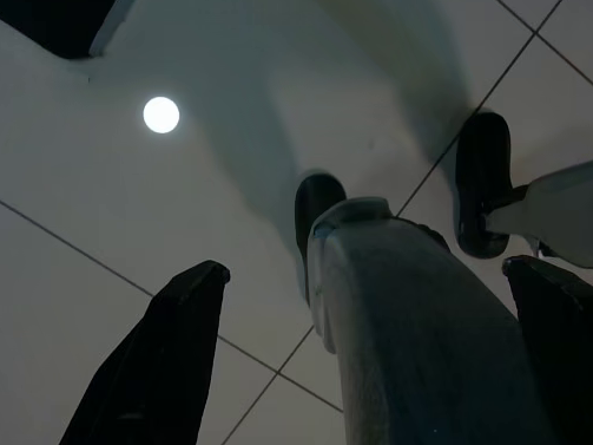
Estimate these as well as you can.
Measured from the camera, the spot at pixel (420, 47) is 577 millimeters away.
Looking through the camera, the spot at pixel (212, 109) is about 586 millimeters away.
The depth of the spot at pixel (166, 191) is 603 millimeters.
